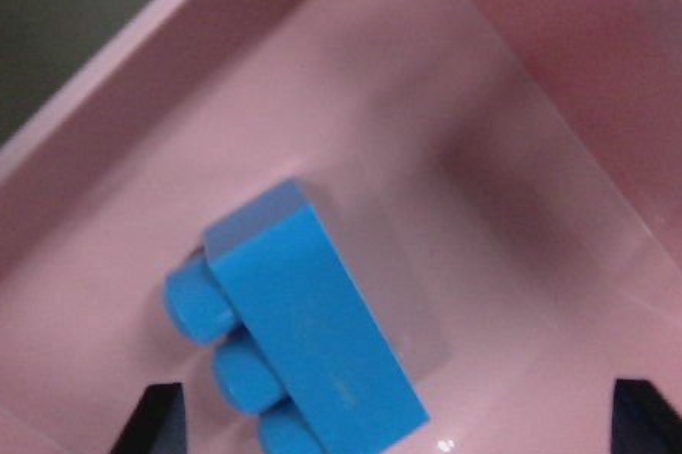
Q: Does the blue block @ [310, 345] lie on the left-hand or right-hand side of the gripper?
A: Left for the blue block @ [310, 345].
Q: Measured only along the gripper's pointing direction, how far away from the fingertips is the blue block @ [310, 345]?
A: 71 millimetres from the fingertips.
